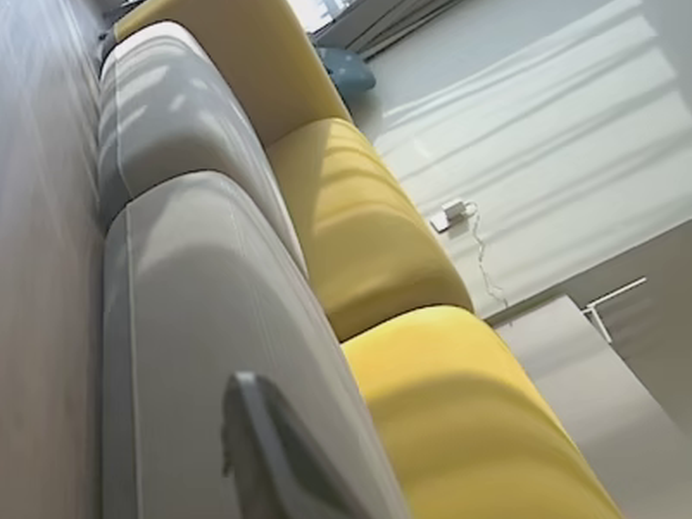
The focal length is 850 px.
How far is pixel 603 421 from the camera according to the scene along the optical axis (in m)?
2.108

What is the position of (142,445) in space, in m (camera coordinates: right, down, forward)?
(-0.280, 0.265, 1.173)

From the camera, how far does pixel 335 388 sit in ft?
4.689

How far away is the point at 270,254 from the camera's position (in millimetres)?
1643

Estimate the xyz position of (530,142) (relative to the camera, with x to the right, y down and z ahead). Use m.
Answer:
(0.574, -0.383, 3.111)

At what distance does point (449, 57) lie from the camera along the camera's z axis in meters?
3.829

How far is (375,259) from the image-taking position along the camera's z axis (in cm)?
228.7

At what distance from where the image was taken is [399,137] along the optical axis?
3447 mm

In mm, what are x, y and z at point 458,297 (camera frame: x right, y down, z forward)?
(257, 94, 2244)

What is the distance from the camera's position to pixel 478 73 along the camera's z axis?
3.619m

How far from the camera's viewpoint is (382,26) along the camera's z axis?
415.8cm

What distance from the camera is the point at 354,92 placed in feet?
12.175

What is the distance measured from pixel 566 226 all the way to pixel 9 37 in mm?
1639

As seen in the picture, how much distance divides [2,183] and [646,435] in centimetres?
145.3
